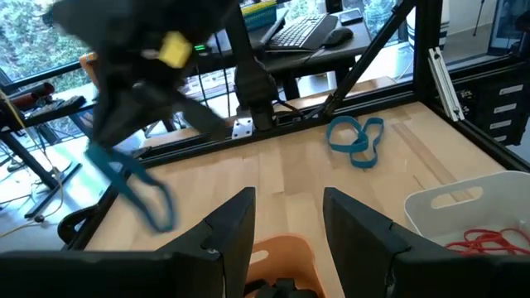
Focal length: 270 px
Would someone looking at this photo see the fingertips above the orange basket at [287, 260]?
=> yes
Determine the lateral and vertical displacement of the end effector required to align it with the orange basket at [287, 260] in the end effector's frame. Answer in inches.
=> right 0.5 in, down 6.5 in
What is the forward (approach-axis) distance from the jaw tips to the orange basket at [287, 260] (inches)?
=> 5.8 in
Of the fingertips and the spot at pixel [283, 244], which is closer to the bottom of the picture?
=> the spot at pixel [283, 244]
